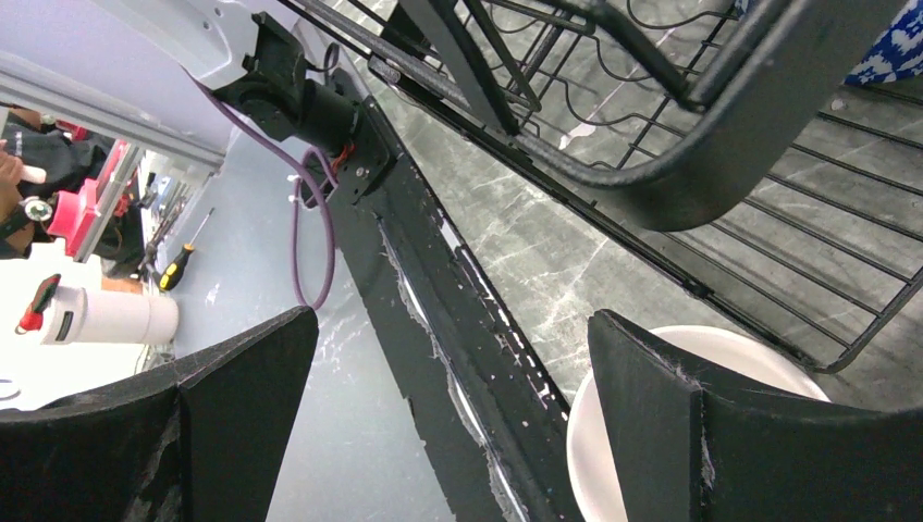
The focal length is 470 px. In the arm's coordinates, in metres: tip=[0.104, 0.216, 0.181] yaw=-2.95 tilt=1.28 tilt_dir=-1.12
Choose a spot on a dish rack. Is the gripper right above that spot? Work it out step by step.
Dish rack: at (802, 263)
Spot straight below the gripper: (651, 361)
Gap right in the picture: about 0.083 m
Gap up in the picture: about 0.045 m
Picture right, in the arm's axes = (cos(yaw), sin(yaw)) = (cos(-2.95), sin(-2.95)) = (-0.982, -0.190)
Picture up, in the arm's axes = (-sin(yaw), cos(yaw)) = (0.190, -0.982)
Move = gap right * picture right + gap up * picture up = 0.083 * (-0.982, -0.190) + 0.045 * (0.190, -0.982) = (-0.073, -0.060) m
New position = tip + move = (0.104, 0.216) + (-0.073, -0.060) = (0.031, 0.156) m
Length of the move = sqrt((-0.073)^2 + (-0.060)^2) = 0.094 m
Lined up (within 0.02 m)? 0.094 >= 0.02, so no
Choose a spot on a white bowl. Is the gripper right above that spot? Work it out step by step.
White bowl: at (722, 347)
Spot straight below the gripper: (651, 361)
Gap right in the picture: about 0.052 m
Gap up in the picture: about -0.002 m
Picture right, in the arm's axes = (cos(yaw), sin(yaw)) = (cos(-2.95), sin(-2.95)) = (-0.982, -0.190)
Picture up, in the arm's axes = (-sin(yaw), cos(yaw)) = (0.190, -0.982)
Move = gap right * picture right + gap up * picture up = 0.052 * (-0.982, -0.190) + (-0.002) * (0.190, -0.982) = (-0.051, -0.008) m
New position = tip + move = (0.104, 0.216) + (-0.051, -0.008) = (0.053, 0.208) m
Length of the move = sqrt((-0.051)^2 + (-0.008)^2) = 0.052 m
Lined up (within 0.02 m)? 0.052 >= 0.02, so no
